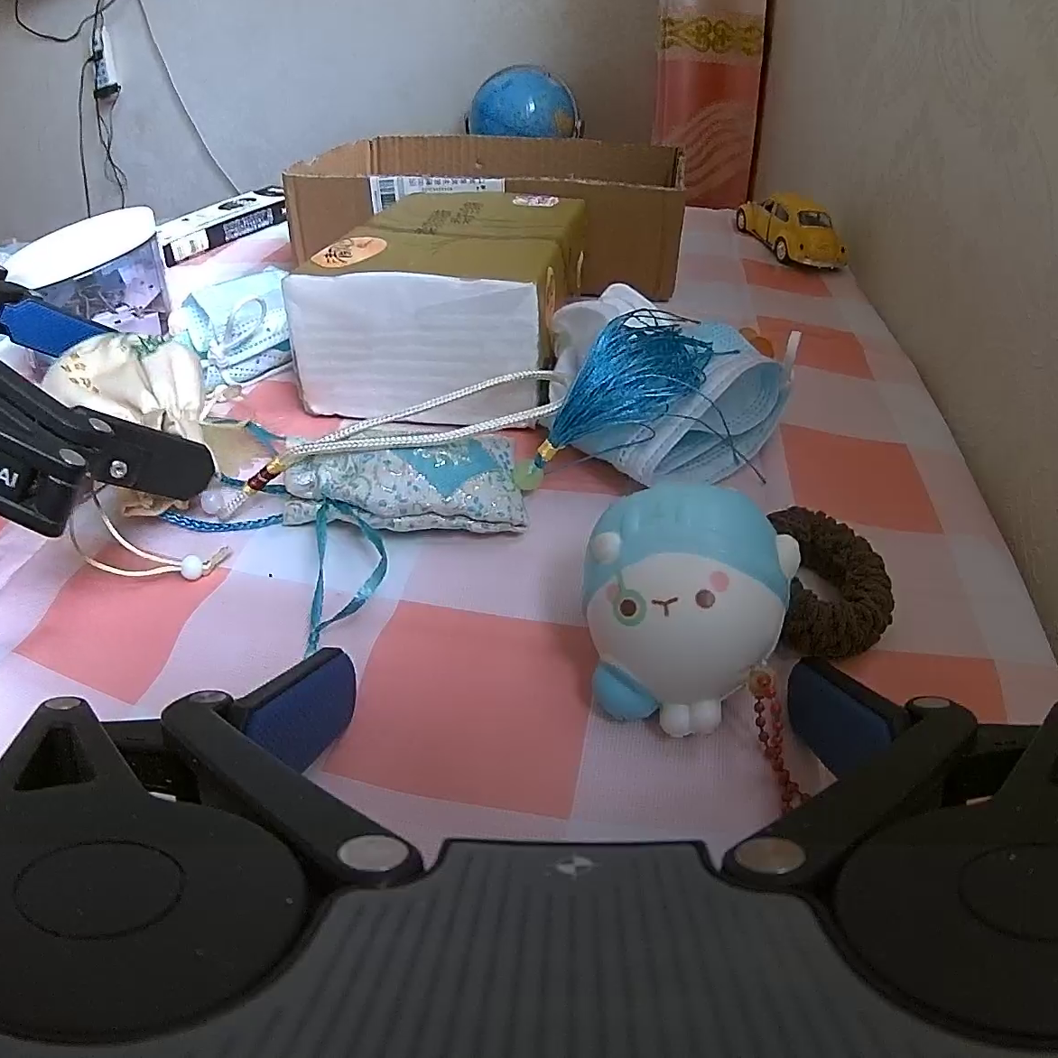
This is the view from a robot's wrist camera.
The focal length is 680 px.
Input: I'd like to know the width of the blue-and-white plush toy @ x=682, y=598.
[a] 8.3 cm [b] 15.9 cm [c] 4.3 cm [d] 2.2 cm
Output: [c] 4.3 cm
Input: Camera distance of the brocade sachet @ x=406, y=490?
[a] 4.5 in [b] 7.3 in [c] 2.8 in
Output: [b] 7.3 in
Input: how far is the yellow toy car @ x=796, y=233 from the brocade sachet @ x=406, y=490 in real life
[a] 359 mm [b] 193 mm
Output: [a] 359 mm
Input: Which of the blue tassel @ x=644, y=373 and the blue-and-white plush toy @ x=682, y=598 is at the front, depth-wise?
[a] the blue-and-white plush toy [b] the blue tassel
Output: [a] the blue-and-white plush toy
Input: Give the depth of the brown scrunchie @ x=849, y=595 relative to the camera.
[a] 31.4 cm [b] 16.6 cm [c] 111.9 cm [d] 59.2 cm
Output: [b] 16.6 cm
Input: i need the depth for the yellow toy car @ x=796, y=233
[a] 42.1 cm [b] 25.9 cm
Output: [a] 42.1 cm
